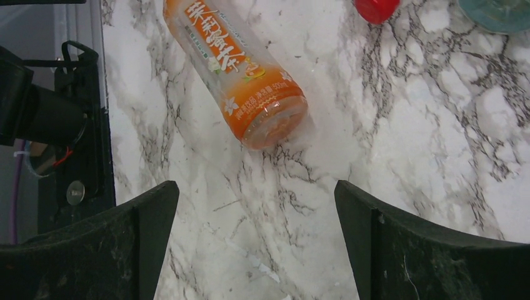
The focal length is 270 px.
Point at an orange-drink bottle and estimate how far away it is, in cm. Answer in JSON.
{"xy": [256, 92], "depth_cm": 19.3}
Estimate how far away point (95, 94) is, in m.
0.34
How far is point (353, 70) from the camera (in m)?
0.24
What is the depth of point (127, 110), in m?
0.33
